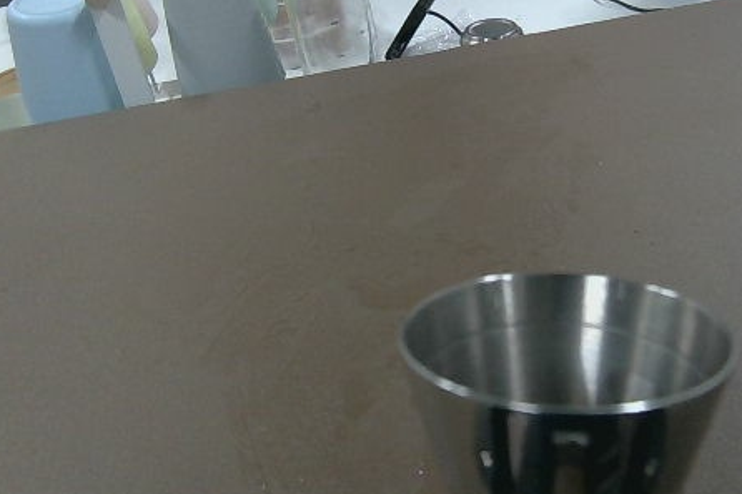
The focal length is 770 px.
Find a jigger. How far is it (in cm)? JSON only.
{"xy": [566, 388], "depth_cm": 18.4}
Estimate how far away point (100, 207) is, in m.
0.397
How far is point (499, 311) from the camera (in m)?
0.191
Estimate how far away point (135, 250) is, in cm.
36.1
